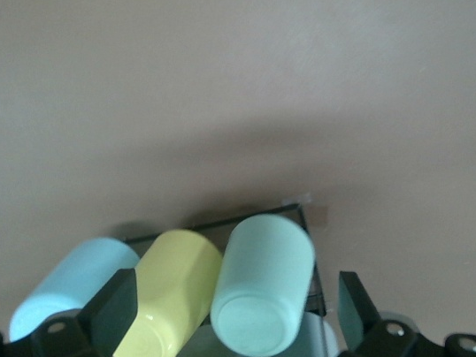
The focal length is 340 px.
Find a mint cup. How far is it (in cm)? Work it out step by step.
Position in the image: (261, 281)
Opposite edges: (219, 275), (307, 296)
Span in the image = sqrt((307 - 219)^2 + (296 - 275)^2) = 90 px
Physical span ≈ 6.1 cm
Distance = focal length * physical span / span in the image = 340 * 6.1 / 90 = 23.0 cm
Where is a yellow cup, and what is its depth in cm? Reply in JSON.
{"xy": [176, 294], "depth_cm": 23.6}
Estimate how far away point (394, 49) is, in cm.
33.0
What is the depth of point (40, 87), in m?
0.358
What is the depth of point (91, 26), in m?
0.343
